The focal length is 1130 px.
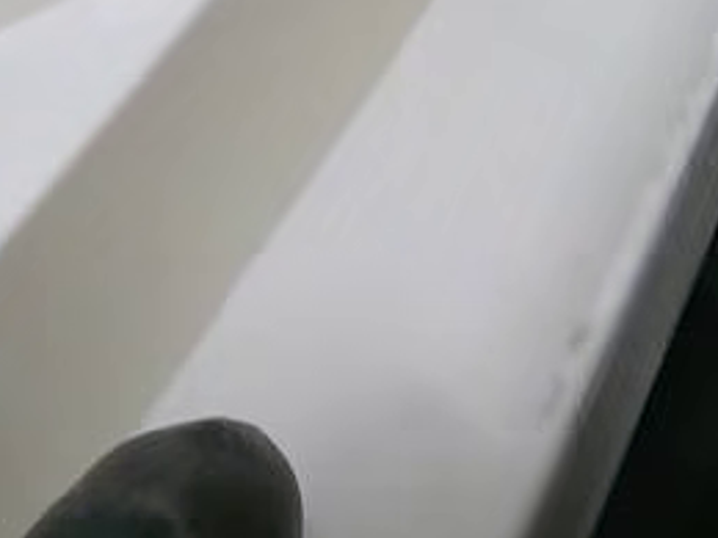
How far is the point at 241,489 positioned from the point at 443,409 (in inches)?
1.53

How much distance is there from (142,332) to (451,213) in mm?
41

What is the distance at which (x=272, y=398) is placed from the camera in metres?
0.127

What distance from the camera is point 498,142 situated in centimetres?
14.9

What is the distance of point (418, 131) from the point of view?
155 mm

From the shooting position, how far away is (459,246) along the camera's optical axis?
0.137 meters

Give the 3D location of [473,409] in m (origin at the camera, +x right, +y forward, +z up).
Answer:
(0.012, 0.116, -0.015)

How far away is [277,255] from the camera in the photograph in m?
0.146

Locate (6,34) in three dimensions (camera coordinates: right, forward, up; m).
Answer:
(-0.058, 0.191, 0.038)

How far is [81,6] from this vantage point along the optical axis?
0.622ft

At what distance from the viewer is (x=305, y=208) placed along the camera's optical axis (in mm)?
151

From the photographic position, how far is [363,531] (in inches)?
4.14

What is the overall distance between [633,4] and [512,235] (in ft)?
0.159

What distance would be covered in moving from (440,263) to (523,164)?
0.063ft

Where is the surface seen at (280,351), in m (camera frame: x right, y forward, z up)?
(-0.009, 0.132, -0.010)

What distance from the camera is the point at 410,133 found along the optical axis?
154mm
